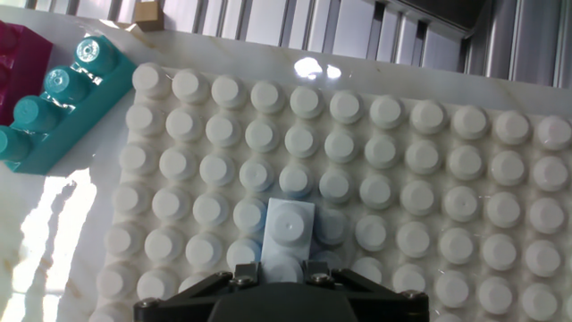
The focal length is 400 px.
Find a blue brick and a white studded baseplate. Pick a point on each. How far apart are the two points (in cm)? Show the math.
Blue brick: at (56, 115), depth ≈ 31.3 cm
White studded baseplate: at (432, 178), depth ≈ 31.4 cm
Difference across the image ≈ 29.4 cm
Depth difference = 31.4 - 31.3 = 0.1 cm
Straight-line distance = √(difference across the image² + depth difference²) = √(29.4² + 0.1²) = 29.4 cm
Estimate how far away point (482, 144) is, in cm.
31.3
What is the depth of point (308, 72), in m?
0.358
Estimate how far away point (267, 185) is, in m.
0.312
